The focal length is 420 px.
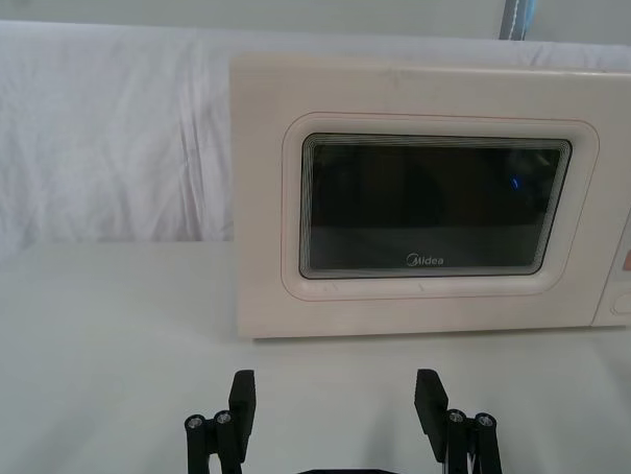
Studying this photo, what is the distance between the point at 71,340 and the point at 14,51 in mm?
451

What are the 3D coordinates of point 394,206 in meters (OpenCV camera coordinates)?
(0.067, -0.026, 0.351)

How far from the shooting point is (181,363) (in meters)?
0.38

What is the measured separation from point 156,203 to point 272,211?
1.366 feet

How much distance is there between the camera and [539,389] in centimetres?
34.8

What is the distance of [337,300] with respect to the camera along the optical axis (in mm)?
372

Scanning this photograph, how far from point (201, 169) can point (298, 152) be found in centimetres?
39.3

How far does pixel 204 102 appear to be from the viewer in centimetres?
63.1

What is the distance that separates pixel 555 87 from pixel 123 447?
423mm

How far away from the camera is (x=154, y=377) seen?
1.183 feet

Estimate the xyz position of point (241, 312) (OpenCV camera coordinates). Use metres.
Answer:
(-0.066, 0.067, 0.366)

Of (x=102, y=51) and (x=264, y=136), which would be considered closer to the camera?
(x=264, y=136)

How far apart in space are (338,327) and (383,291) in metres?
0.05

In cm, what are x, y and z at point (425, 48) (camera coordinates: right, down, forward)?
(16.8, -28.9, 63.5)

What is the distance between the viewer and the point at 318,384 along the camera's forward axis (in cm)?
35.2

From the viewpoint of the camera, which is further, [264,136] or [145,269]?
[145,269]

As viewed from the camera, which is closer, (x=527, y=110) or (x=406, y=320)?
(x=527, y=110)

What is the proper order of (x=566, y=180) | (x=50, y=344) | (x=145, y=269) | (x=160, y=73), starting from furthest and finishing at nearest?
(x=160, y=73), (x=145, y=269), (x=50, y=344), (x=566, y=180)

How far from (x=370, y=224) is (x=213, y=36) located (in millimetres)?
431

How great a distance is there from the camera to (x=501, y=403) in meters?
0.33

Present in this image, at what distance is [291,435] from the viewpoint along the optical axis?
303mm

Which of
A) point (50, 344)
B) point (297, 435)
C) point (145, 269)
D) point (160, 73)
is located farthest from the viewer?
point (160, 73)

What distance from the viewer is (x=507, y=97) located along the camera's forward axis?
318 millimetres
